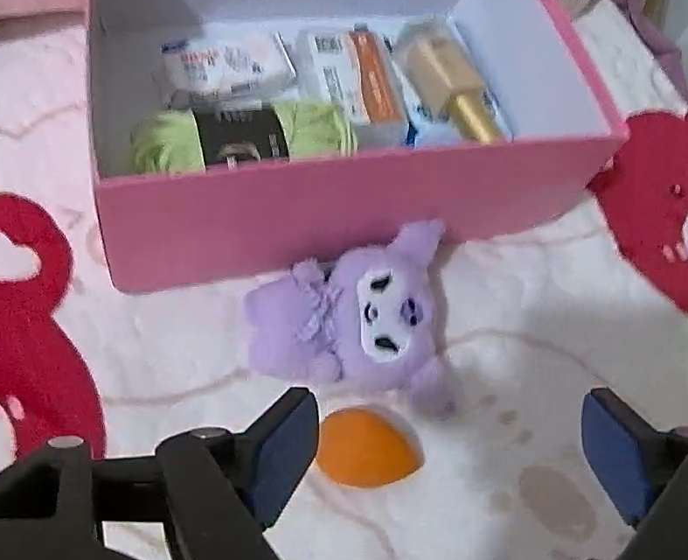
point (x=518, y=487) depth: 0.336 meters
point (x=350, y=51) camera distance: 0.414 meters
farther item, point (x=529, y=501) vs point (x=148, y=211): Point (x=529, y=501)
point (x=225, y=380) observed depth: 0.339 meters
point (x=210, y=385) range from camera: 0.335 meters
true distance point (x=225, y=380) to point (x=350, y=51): 0.226 meters
